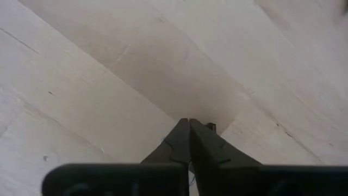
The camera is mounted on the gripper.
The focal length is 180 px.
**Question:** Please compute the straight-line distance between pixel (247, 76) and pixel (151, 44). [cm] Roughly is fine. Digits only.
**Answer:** 7

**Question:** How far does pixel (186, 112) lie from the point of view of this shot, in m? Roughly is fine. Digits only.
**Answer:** 0.12

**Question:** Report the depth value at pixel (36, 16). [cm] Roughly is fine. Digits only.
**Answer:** 10

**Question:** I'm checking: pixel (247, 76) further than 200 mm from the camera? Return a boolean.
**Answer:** false

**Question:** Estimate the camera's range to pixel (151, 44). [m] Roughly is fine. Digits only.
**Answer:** 0.11

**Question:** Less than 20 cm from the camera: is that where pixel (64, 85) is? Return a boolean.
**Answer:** true

